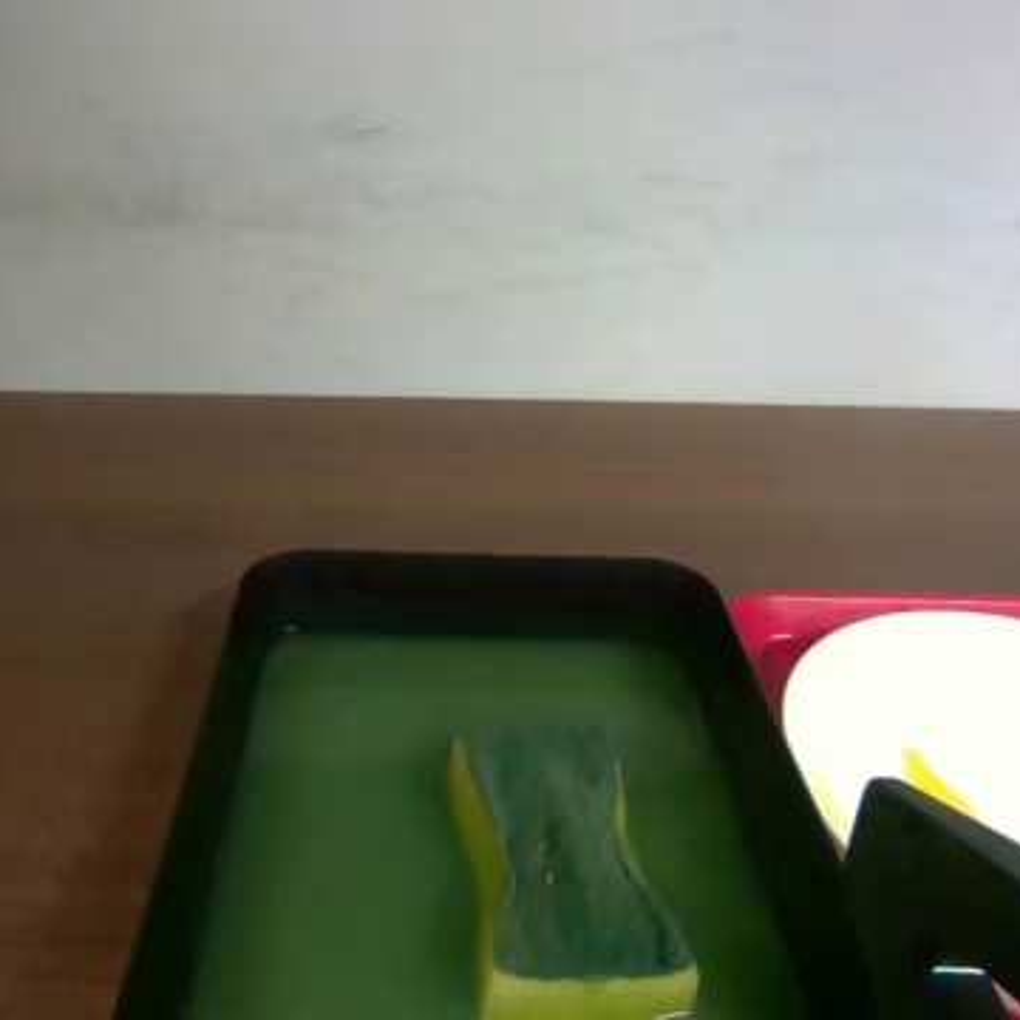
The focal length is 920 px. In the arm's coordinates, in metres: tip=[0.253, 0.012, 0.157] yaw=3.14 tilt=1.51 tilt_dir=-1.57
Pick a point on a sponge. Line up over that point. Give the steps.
Sponge: pixel (582, 947)
Going straight down, the gripper lands: below the picture
Offset right in the picture ≈ 0.050 m
Offset up in the picture ≈ 0.086 m
Picture right, in the arm's axes = (cos(yaw), sin(yaw)) = (cos(3.14), sin(3.14)) = (-1.000, 0.002)
Picture up, in the arm's axes = (-sin(yaw), cos(yaw)) = (-0.002, -1.000)
Move = offset right * picture right + offset up * picture up = 0.050 * (-1.000, 0.002) + 0.086 * (-0.002, -1.000) = (-0.050, -0.086) m
Goal = tip + move = (0.253, 0.012) + (-0.050, -0.086) = (0.203, -0.074) m
Distance to move = sqrt((-0.050)^2 + (-0.086)^2) = 0.099 m
Lined up before the move (within 0.02 m)? 0.099 >= 0.02, so no
